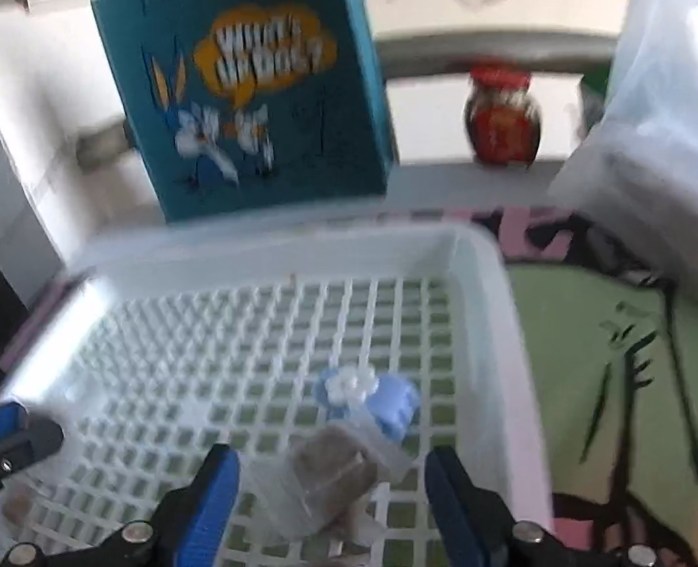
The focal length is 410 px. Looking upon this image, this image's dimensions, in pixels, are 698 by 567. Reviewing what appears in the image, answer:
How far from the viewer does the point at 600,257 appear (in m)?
0.25

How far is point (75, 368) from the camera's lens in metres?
0.25

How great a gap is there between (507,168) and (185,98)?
1.100 feet

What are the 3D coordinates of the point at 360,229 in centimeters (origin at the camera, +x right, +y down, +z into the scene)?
(0.8, -3.5, 26.1)

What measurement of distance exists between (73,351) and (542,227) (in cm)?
36.9

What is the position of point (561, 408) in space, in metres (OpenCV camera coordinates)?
(0.100, 0.055, 0.167)

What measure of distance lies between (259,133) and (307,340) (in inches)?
9.97

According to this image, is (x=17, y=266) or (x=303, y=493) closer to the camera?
(x=303, y=493)

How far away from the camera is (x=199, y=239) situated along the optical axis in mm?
395

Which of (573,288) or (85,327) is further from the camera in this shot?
(85,327)

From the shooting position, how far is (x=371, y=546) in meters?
0.12

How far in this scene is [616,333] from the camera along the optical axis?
195 mm

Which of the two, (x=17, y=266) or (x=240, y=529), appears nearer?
(x=240, y=529)

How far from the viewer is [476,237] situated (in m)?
0.23

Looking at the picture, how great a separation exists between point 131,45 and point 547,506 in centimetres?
47.9

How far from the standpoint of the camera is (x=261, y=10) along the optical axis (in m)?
0.32

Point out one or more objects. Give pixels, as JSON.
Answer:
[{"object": "clear packet bag", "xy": [331, 483]}]

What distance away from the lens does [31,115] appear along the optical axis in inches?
15.38
